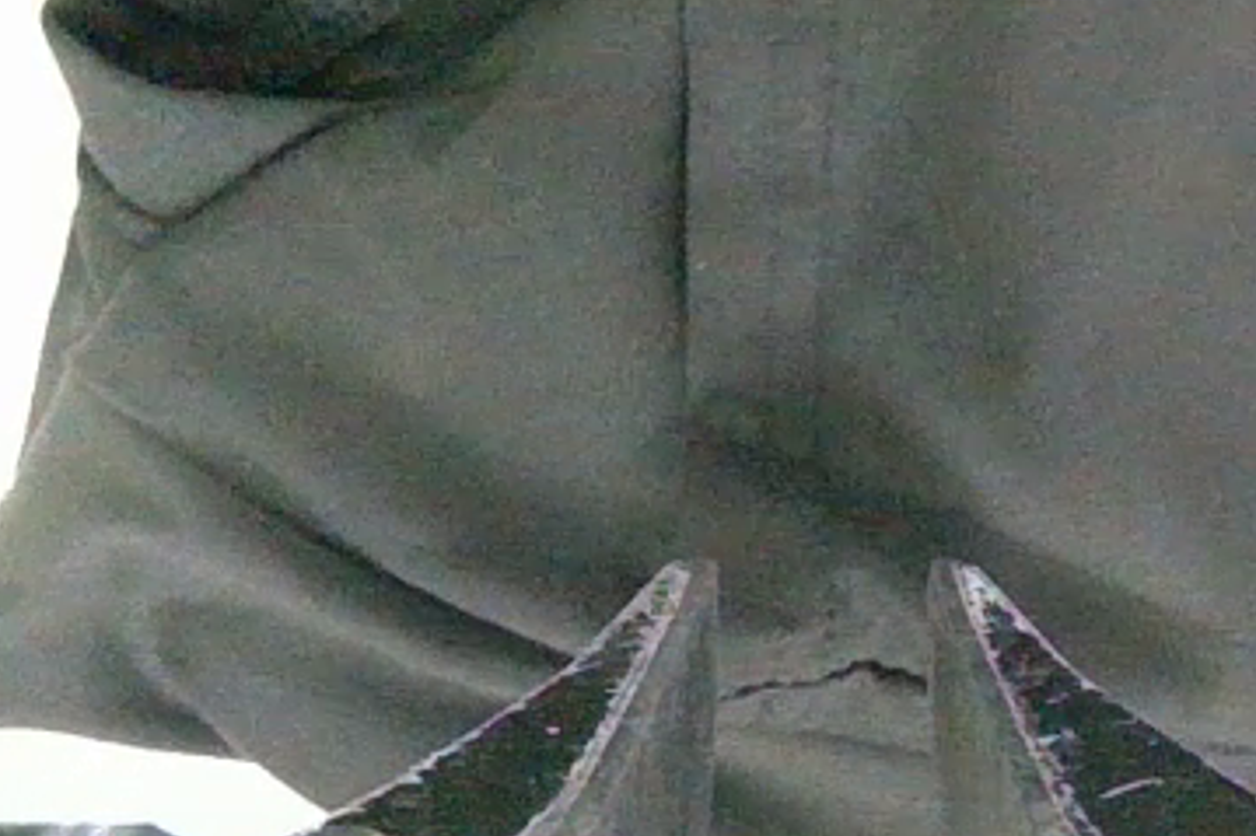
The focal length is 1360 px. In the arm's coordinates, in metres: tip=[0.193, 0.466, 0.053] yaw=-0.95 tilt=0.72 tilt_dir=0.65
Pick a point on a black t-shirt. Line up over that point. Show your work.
Black t-shirt: pixel (1229, 120)
Where the gripper would land: (819, 542)
Gap right in the image ≈ 0.048 m
Gap up in the image ≈ 0.050 m
Image right, in the arm's axes = (cos(yaw), sin(yaw)) = (cos(-0.95), sin(-0.95)) = (0.582, -0.813)
Image up, in the arm's axes = (-sin(yaw), cos(yaw)) = (0.813, 0.582)
Move = gap right · image right + gap up · image up = 0.048 · (0.582, -0.813) + 0.050 · (0.813, 0.582) = (0.069, -0.010) m
Target = tip + move = (0.193, 0.466) + (0.069, -0.010) = (0.262, 0.456) m
Length of the move = √(0.069² + (-0.010)²) = 0.070 m
Already lined up (within 0.02 m)? 0.070 ≥ 0.02, so no
